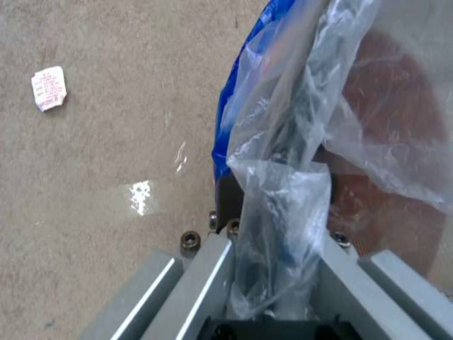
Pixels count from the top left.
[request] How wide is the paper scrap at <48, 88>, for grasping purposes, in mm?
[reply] around 49 millimeters
